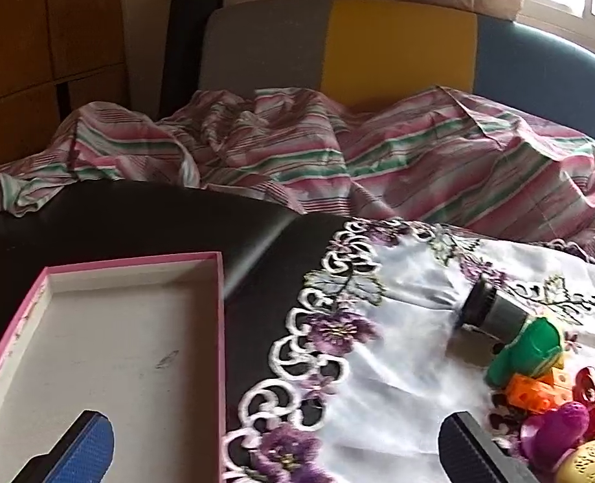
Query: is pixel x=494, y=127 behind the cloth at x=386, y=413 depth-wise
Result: Yes.
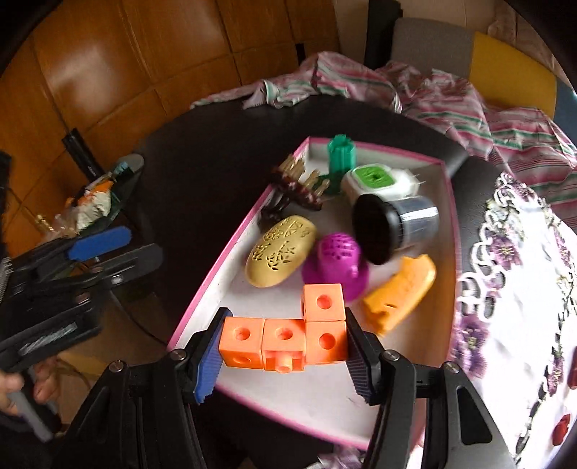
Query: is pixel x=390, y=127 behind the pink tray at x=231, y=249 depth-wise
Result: Yes.
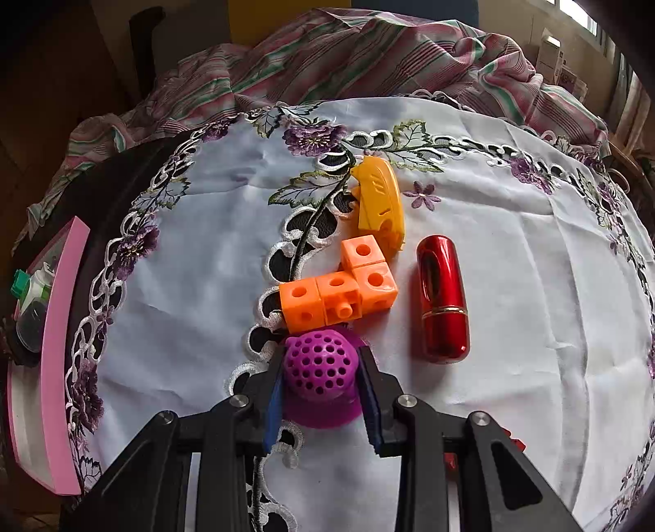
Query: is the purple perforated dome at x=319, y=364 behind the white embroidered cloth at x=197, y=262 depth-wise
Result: No.
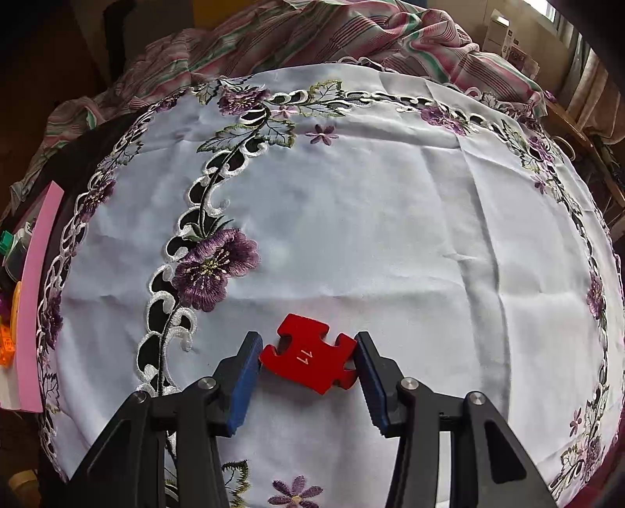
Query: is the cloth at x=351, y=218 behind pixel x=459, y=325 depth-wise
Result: Yes.
